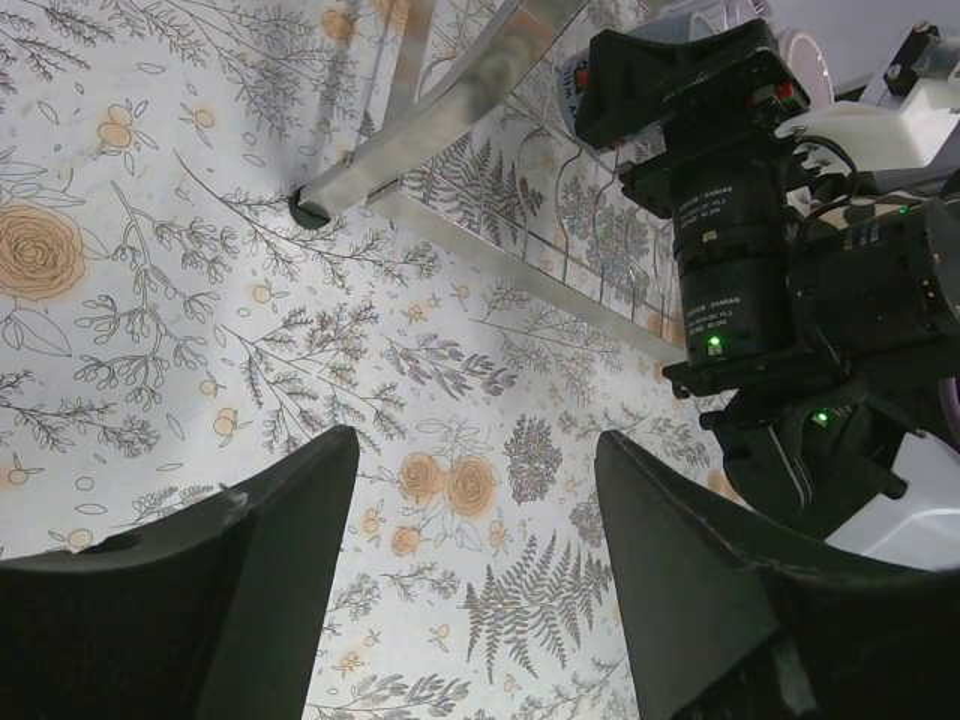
<question>hmm, the floral cloth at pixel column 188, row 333... left of my hand or right?
A. left
B. right</question>
<answer>A.</answer>
<question>would 16 cm of forward travel leave the gripper short of the floral cloth
A. Yes
B. No</question>
<answer>B.</answer>
